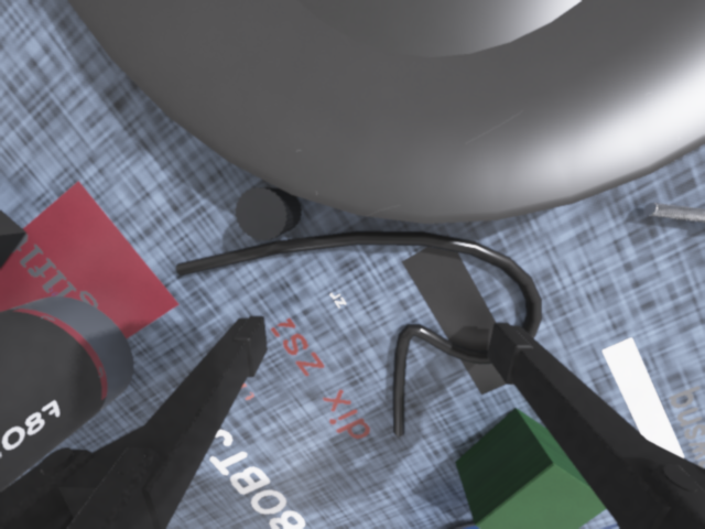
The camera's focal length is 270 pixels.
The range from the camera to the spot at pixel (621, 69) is 86 mm.
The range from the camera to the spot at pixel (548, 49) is 91 mm.
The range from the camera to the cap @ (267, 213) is 95 mm.
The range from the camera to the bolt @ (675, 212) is 101 mm.
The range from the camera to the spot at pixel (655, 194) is 106 mm.
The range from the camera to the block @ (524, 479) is 111 mm.
